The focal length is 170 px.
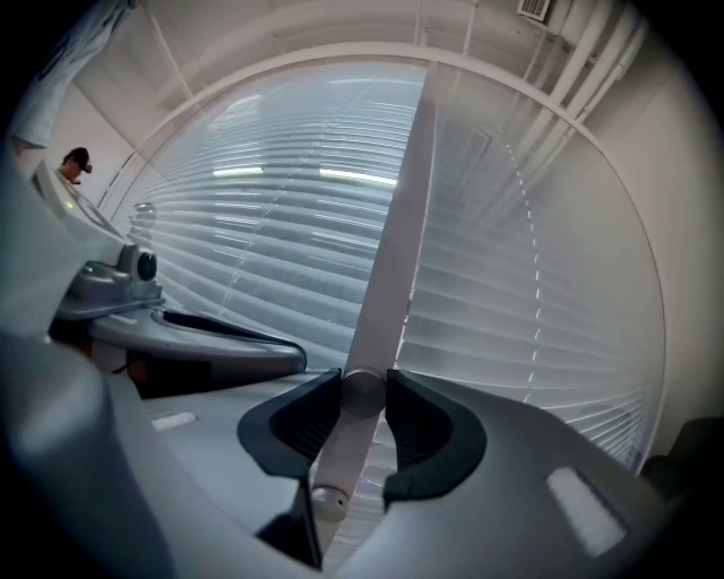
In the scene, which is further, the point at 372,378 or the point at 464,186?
the point at 464,186

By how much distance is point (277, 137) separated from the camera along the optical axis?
0.243 metres

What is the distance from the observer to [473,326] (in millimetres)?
142

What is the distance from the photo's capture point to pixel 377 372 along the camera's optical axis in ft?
0.348

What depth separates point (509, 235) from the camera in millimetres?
165

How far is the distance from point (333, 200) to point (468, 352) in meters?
0.217

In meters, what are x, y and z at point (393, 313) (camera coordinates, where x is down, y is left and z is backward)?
(0.020, -0.021, -0.116)

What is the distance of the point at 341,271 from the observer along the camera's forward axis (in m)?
0.167

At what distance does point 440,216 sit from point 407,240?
0.265 feet

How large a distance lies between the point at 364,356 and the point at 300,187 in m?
0.218

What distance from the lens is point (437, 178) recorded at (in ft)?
0.616

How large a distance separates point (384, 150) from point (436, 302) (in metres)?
0.225

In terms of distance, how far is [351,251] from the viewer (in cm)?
17.2

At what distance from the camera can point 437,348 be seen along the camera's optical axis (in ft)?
0.454

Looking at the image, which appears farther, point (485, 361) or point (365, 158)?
point (365, 158)

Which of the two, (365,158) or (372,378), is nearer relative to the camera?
(372,378)

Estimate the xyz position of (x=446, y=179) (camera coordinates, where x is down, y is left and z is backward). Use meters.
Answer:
(-0.137, -0.107, -0.188)

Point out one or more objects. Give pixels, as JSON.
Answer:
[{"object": "white tilt wand", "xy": [536, 269]}]
